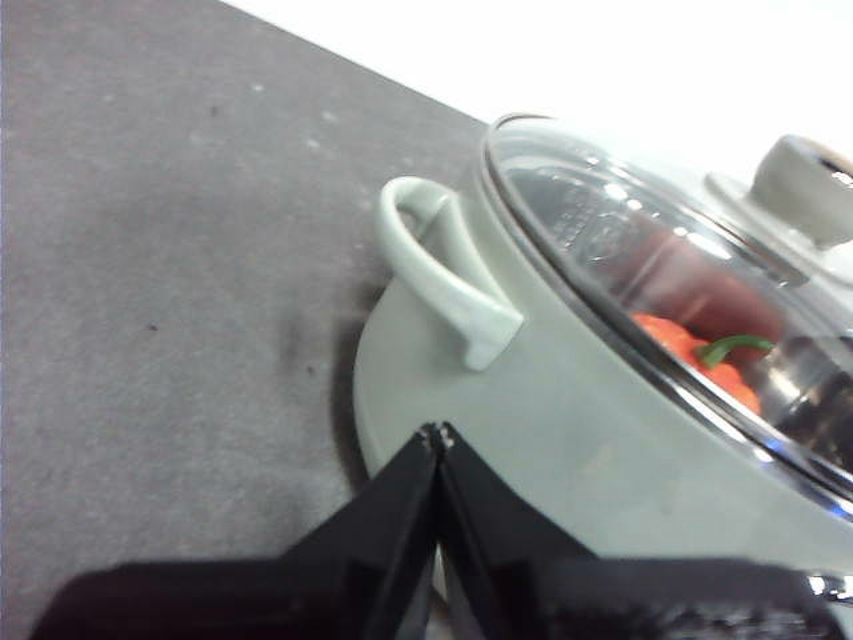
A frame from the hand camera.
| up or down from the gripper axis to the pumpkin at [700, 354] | down |
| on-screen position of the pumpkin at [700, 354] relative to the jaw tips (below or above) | above |
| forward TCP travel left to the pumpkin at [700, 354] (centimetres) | 15.6 |
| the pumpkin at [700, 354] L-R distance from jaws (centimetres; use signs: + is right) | 12.2 |
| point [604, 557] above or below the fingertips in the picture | below |
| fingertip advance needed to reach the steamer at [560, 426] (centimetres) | 4.9 |
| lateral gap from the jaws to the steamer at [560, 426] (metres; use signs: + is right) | 0.035 |
